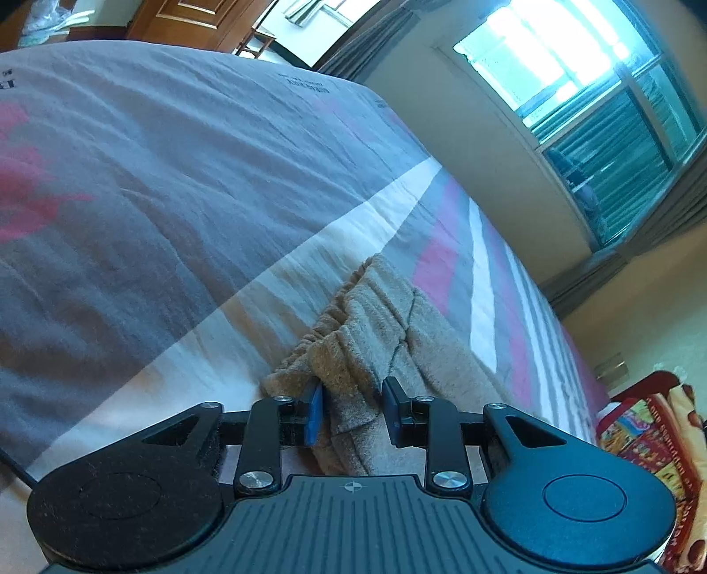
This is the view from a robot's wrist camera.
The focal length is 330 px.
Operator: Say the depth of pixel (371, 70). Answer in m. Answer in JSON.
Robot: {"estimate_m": 1.457}
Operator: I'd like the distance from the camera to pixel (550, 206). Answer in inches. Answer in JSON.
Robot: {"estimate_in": 64.8}
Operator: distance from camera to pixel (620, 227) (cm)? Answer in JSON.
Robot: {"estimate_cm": 162.1}
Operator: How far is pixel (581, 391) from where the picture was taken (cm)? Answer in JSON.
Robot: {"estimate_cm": 85.1}
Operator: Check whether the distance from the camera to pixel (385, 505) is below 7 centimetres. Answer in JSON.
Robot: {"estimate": true}
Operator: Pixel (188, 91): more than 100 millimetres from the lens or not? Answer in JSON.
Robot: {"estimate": true}
